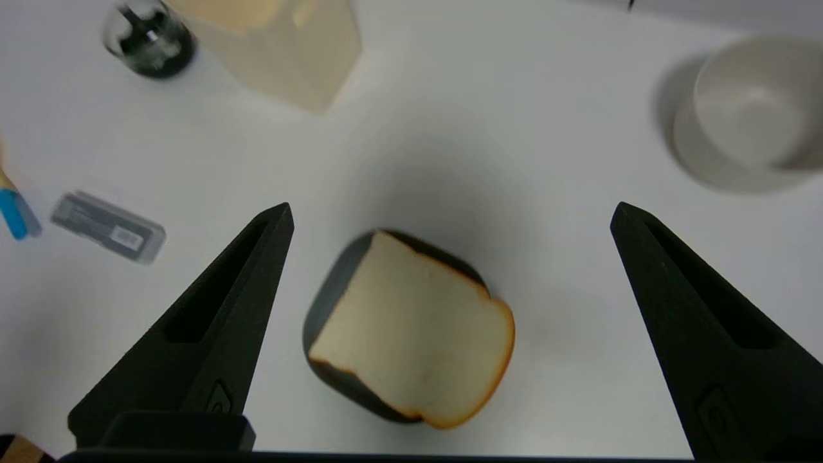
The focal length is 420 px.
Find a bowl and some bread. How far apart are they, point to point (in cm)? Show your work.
Bowl: pixel (746, 109), depth: about 34.2 cm
Bread: pixel (411, 334), depth: about 29.7 cm
Gap in the image plane: about 32.6 cm
Depth gap = 34.2 - 29.7 = 4.5 cm
Total distance = sqrt(gap in the image plane^2 + depth gap^2) = sqrt(32.6^2 + 4.5^2) = 32.9 cm
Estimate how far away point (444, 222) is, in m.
0.364
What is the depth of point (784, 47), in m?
0.315
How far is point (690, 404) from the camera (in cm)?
8.8
